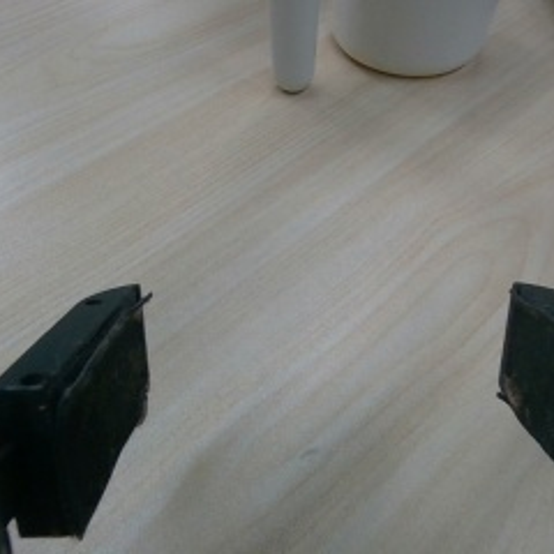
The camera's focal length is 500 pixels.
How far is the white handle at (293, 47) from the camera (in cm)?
19.0
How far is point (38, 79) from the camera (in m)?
0.22
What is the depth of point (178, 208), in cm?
17.4
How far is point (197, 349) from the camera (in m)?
0.14
